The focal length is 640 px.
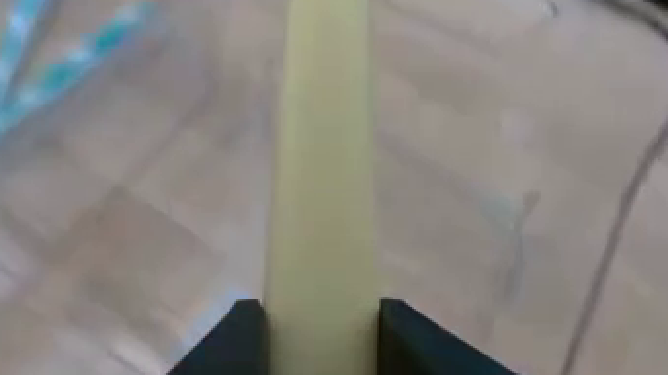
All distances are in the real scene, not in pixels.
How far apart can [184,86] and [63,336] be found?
0.143 meters

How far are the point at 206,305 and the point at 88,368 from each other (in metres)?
0.052

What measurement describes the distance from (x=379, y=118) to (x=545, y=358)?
0.139m

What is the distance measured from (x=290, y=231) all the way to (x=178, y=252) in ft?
0.563

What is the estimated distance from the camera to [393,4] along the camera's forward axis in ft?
1.269

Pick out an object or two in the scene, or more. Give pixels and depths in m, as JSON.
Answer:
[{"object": "yellow handle", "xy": [321, 282], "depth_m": 0.104}]

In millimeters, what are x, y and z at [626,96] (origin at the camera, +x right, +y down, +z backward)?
(159, -49, -371)

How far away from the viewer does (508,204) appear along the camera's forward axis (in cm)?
31.3

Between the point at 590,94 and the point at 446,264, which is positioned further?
the point at 590,94

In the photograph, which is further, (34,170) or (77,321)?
(34,170)

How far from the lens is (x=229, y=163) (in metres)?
0.299

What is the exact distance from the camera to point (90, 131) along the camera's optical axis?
29.6 centimetres

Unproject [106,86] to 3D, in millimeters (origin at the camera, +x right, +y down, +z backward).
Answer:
(-116, -51, -314)

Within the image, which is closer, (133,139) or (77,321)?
(77,321)

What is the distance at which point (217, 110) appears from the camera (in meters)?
0.317

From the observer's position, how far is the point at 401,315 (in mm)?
99

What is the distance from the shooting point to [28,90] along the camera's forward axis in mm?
302

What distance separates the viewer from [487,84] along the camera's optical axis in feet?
1.180
